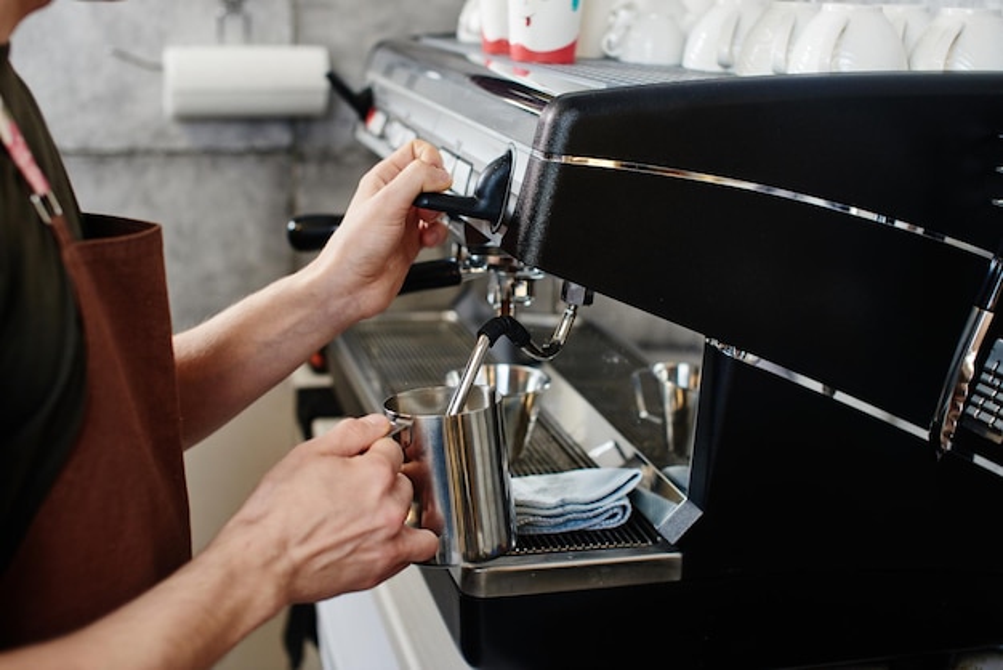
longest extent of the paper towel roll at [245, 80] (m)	0.21
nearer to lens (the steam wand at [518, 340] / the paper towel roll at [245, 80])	steam wand
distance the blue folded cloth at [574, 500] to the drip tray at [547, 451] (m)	0.20
